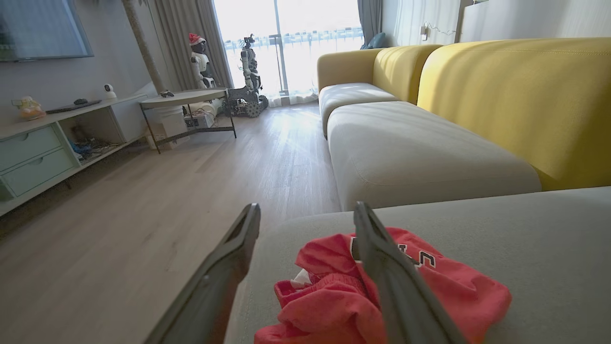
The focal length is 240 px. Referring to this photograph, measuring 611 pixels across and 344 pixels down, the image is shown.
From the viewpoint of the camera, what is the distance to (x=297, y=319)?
230 millimetres

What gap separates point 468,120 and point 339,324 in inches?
43.05

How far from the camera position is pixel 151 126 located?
2123 mm

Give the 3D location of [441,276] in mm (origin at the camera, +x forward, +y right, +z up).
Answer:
(272, 159, -123)

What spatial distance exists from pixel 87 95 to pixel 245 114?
5.380ft

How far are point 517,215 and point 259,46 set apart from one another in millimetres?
3771

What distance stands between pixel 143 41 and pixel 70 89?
888mm

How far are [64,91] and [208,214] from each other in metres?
1.759

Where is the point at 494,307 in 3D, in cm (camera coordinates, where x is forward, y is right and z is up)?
(25.8, 21.4, -15.3)

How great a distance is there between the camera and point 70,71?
1.859 metres

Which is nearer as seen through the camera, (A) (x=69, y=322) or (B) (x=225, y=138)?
(A) (x=69, y=322)

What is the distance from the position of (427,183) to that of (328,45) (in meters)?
3.412

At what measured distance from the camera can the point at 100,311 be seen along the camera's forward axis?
765mm

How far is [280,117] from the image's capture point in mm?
2932

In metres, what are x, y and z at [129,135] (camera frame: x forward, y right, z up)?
(2.006, -1.503, 0.304)

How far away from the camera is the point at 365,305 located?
21.1 cm

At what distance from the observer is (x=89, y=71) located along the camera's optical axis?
2.033 meters

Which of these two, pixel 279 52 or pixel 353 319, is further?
pixel 279 52

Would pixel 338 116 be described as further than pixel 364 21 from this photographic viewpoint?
No

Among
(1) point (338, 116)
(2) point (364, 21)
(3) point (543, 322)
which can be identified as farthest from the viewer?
(2) point (364, 21)

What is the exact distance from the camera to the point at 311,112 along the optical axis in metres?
2.943

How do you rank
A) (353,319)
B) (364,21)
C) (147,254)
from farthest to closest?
(364,21), (147,254), (353,319)

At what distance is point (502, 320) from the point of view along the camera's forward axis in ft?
0.937
